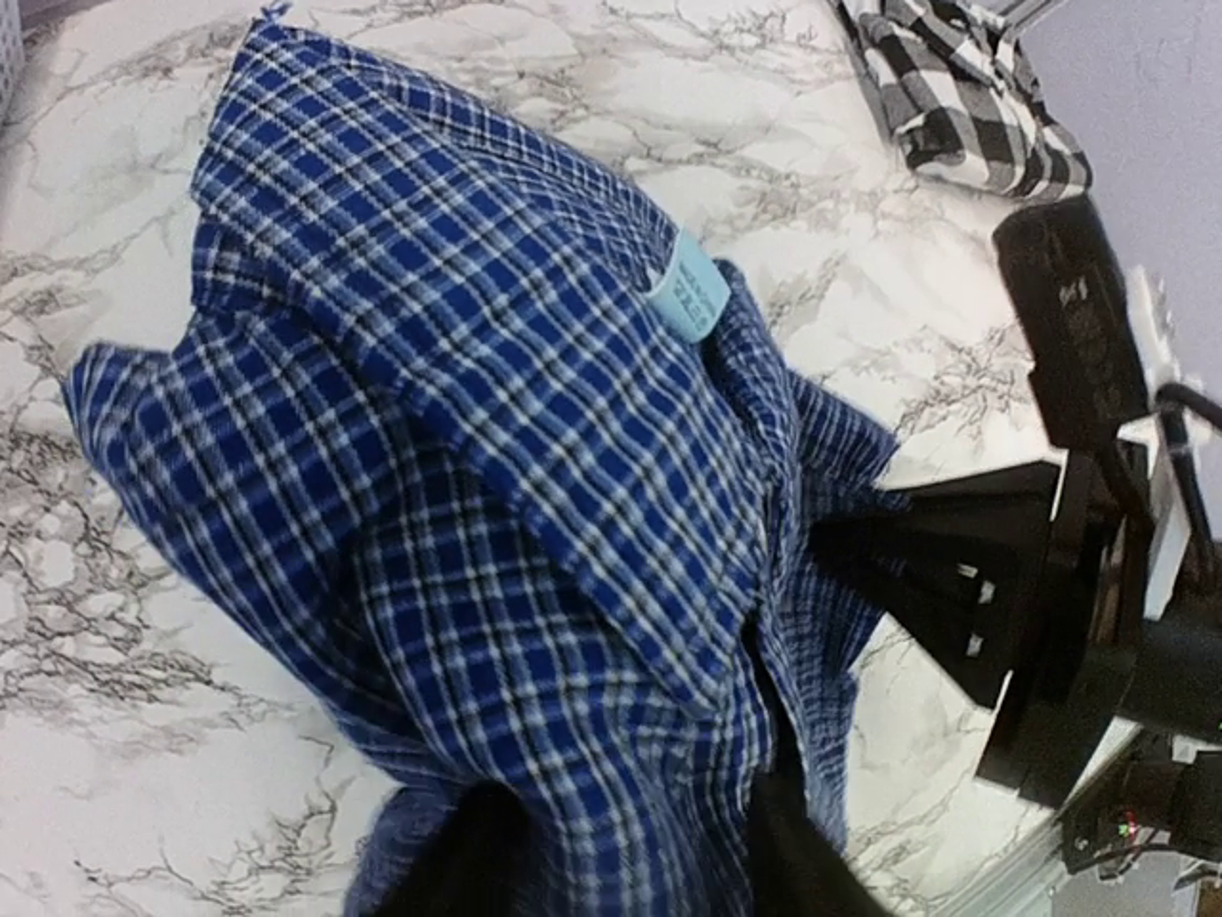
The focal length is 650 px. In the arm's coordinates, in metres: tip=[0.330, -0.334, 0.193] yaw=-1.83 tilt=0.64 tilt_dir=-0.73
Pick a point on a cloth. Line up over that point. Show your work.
Cloth: pixel (447, 583)
Going straight down, the gripper lands at: (492, 649)
Gap right in the image ≈ -0.027 m
Gap up in the image ≈ 0.037 m
Image right, in the arm's axes = (cos(yaw), sin(yaw)) = (cos(-1.83), sin(-1.83)) = (-0.256, -0.967)
Image up, in the arm's axes = (-sin(yaw), cos(yaw)) = (0.967, -0.256)
Move = gap right × image right + gap up × image up = -0.027 × (-0.256, -0.967) + 0.037 × (0.967, -0.256) = (0.043, 0.017) m
New position = tip + move = (0.330, -0.334) + (0.043, 0.017) = (0.373, -0.317) m
Distance to move = √(0.043² + 0.017²) = 0.046 m
Already lined up (within 0.02 m)? 0.046 ≥ 0.02, so no
